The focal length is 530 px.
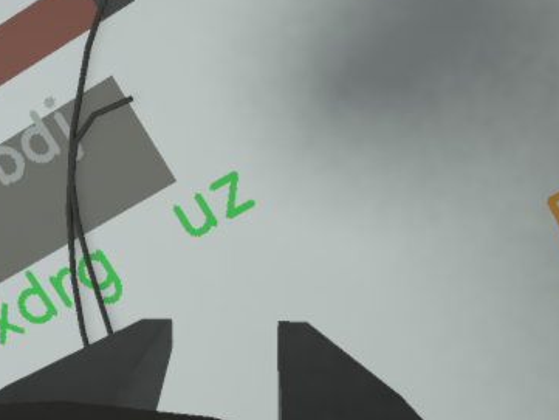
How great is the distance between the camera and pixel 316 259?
0.882 feet

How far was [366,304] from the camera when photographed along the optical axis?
27.5 centimetres

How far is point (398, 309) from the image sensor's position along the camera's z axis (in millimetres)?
275

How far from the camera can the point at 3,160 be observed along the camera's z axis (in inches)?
10.09

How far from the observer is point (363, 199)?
0.855 ft

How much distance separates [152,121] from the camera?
25.1 centimetres

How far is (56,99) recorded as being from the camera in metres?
0.248

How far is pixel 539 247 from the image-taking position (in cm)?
26.7
